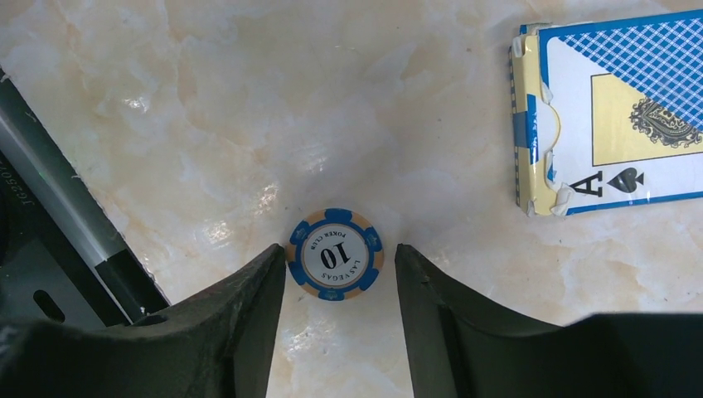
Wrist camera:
| the point at (680, 29) camera range | 12 centimeters |
| the blue card deck camera distance | 12 centimeters |
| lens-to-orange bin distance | orange bin not found |
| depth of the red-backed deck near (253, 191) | not in the image |
